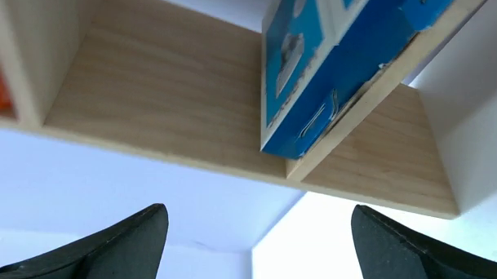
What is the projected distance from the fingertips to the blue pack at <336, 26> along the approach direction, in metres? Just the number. 0.091
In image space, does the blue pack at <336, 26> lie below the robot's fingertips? no
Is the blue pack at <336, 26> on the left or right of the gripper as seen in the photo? right
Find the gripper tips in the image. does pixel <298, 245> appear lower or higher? lower
